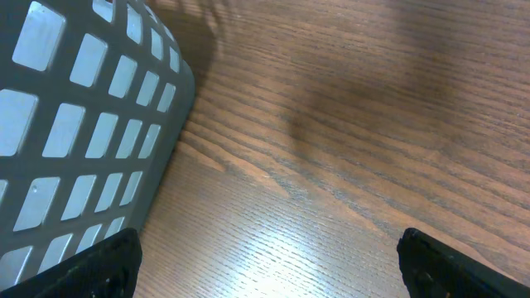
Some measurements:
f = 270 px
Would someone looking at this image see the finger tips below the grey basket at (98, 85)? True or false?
True
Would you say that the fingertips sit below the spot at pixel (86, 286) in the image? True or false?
False
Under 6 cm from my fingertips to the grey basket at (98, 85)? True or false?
False
